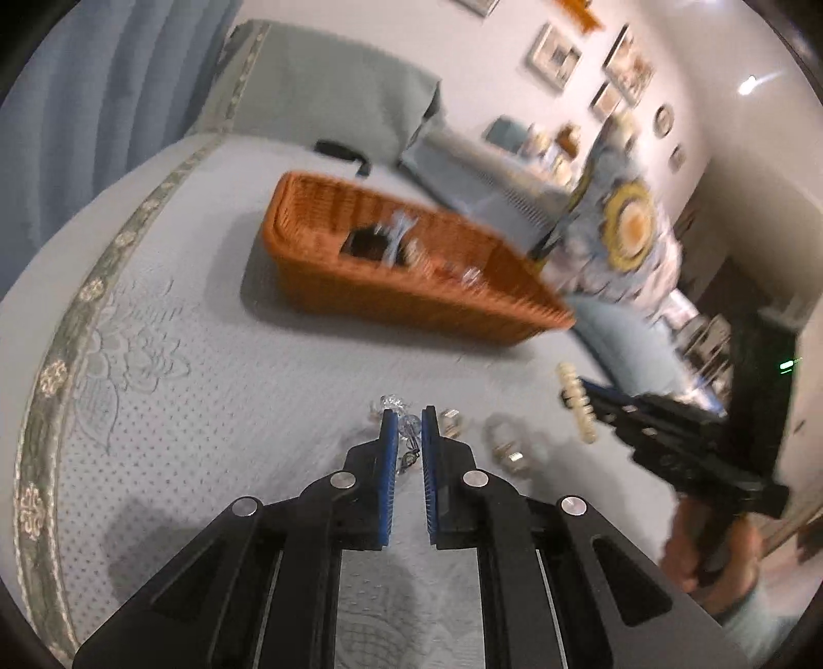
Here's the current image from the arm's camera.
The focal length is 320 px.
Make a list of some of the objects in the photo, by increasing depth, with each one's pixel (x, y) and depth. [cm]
- orange wicker basket: [308, 218]; 31.1 cm
- blue pillow: [639, 358]; 43.1 cm
- floral cushion: [613, 243]; 46.4 cm
- black strap: [329, 148]; 83.2 cm
- blue pillow: [507, 134]; 119.6 cm

